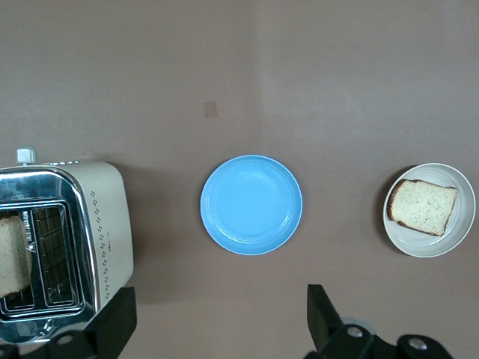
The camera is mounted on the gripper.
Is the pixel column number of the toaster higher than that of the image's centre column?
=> No
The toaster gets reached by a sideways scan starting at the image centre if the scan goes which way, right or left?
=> Left
